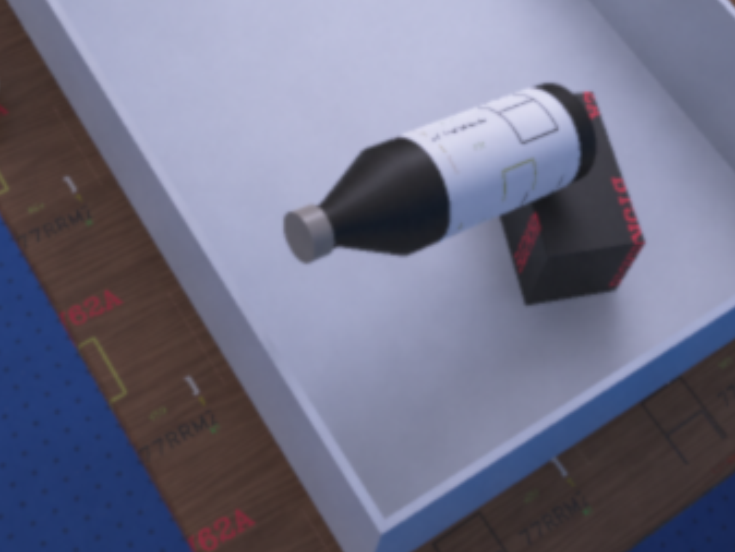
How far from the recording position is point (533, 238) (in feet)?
2.51

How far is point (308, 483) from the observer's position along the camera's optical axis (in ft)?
2.39

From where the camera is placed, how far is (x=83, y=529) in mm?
1582

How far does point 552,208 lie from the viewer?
0.76 metres

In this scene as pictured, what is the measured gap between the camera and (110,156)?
0.81m

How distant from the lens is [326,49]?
2.914 feet

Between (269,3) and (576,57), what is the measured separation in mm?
241

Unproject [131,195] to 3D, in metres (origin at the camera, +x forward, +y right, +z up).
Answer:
(0.805, -0.157, 0.054)

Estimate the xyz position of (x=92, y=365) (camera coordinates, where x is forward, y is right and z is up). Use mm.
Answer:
(771, -173, -56)

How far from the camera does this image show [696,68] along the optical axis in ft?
2.79

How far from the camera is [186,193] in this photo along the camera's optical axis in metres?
0.83

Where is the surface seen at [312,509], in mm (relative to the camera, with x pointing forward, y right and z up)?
(742, -33, -142)

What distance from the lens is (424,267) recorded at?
816 mm
